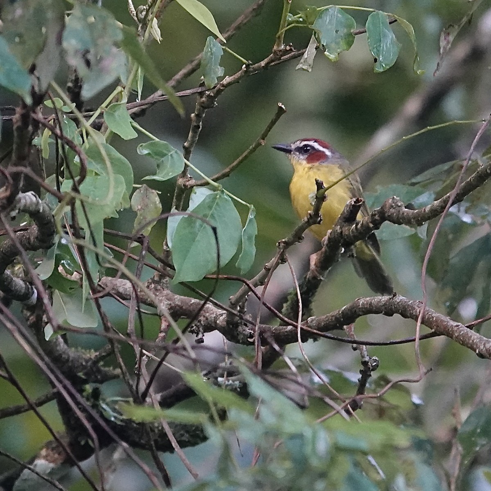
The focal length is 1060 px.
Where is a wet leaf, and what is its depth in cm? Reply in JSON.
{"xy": [381, 41], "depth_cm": 71.5}
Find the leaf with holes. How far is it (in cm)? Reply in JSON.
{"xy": [93, 47], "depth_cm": 59.0}
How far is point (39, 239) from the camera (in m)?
0.696
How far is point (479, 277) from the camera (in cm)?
86.5
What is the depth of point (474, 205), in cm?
87.7
